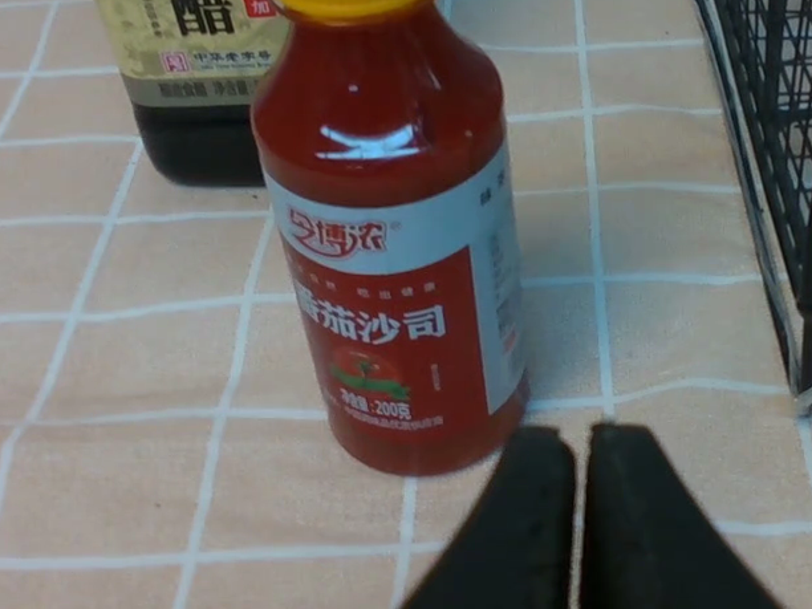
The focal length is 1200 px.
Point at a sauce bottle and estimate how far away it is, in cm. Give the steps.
Position in the image: (381, 129)
Endpoints: (252, 109), (500, 84)
Apparent span = sqrt((500 - 252)^2 + (109 - 84)^2) = 249 px
Physical span ≈ 4.8 cm
Distance = focal length * physical span / apparent span = 1200 * 4.8 / 249 = 23.1 cm
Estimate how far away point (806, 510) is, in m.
0.273
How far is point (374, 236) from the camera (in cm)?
23.2
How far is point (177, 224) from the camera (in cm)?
35.6
